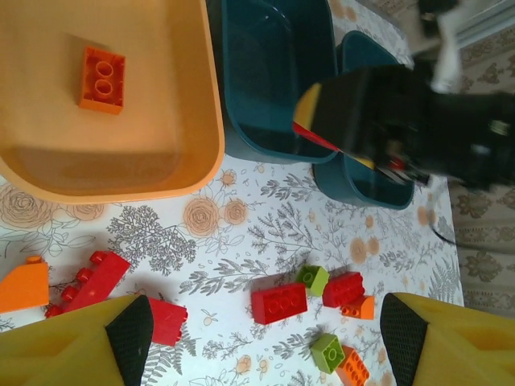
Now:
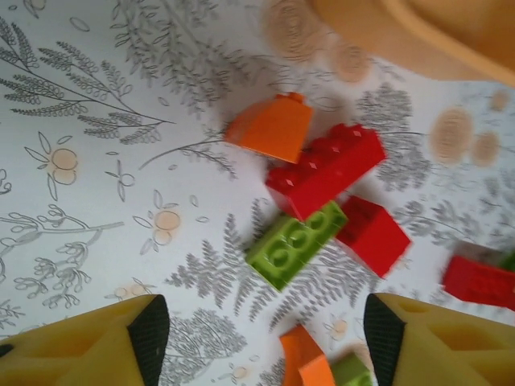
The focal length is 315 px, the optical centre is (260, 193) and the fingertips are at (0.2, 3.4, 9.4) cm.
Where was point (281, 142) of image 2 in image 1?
[29, 295]
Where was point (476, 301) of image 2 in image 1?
[278, 319]
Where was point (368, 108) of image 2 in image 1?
[119, 228]
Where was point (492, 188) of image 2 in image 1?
[257, 233]
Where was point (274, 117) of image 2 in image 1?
[13, 283]
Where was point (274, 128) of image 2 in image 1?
[17, 289]
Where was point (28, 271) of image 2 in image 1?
out of view
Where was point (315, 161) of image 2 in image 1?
[70, 292]
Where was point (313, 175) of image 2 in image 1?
[71, 303]
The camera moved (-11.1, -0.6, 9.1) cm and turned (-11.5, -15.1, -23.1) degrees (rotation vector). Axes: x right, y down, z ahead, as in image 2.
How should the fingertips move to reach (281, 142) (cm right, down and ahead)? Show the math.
Match in image 1: (29, 295)
Lens distortion: small
Corrected for the turn = (29, 295) rotated by (11.5, 15.1, 23.1) degrees = (133, 153)
Shift in x = 133 - 281 = -148 px
Pixels from centre = 133 - 260 = -127 px
Depth = (focal length × move right - pixels from centre × move ahead) / shift = (315 × (-11.1) - (-127) × 9.1) / (-148) = (-3496.5 - (-1155.7)) / (-148) = -2340.8 / (-148) = 15.8 cm
Right of the camera = (x - centre x) × depth / focal length = (281 - 260) × 15.8 / 315 = 1.1 cm
Down from the camera = (y - centre y) × depth / focal length = (142 - 193) × 15.8 / 315 = -2.6 cm
Offset = (right, down, depth) - fingertips = (1.1, -2.6, 15.8) - (0.2, 3.4, 9.4) = (0.9, -6.0, 6.4) cm
Is that point where the fingertips would close? no
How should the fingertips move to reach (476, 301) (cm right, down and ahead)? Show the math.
Match in image 1: (278, 319)
Lens distortion: small
Corrected for the turn = (278, 319) rotated by (11.5, 15.1, 23.1) degrees = (321, 268)
Shift in x = 321 - 476 = -155 px
Pixels from centre = 321 - 260 = 61 px
Depth = (focal length × move right - pixels from centre × move ahead) / shift = (315 × (-11.1) - 61 × 9.1) / (-155) = (-3496.5 - 555.1) / (-155) = -4051.6 / (-155) = 26.1 cm
Right of the camera ≈ 18.2 cm
Down from the camera ≈ 9.2 cm
Offset = (right, down, depth) - fingertips = (18.2, 9.2, 26.1) - (0.2, 3.4, 9.4) = (18.0, 5.8, 16.7) cm
Is that point where the fingertips would close? no
